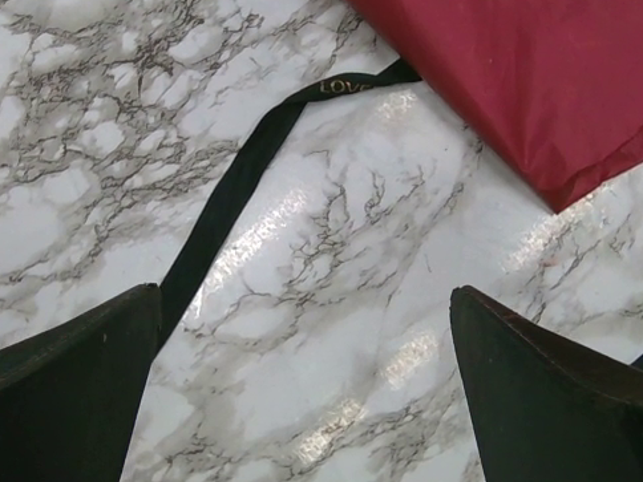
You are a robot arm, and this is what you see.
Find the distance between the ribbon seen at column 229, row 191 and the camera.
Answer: 36.0 centimeters.
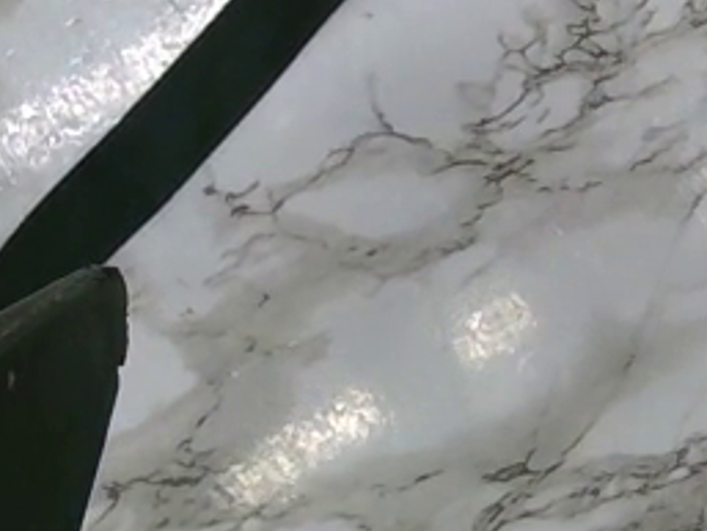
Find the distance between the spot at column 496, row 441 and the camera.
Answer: 32.8 centimeters.
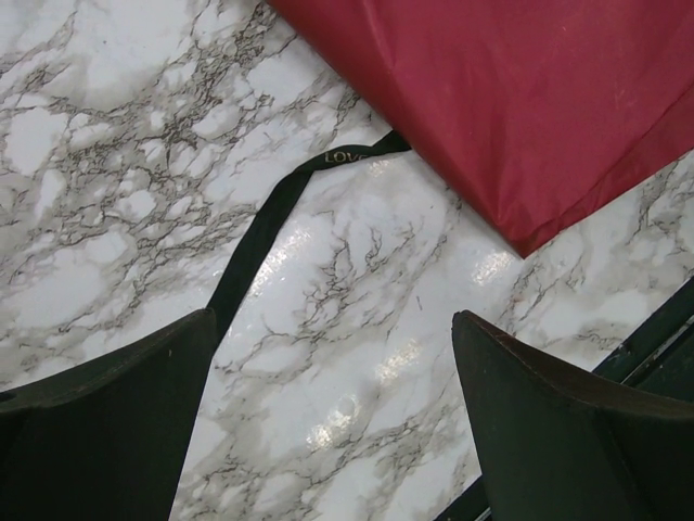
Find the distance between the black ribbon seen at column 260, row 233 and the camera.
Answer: 34.4 centimeters.
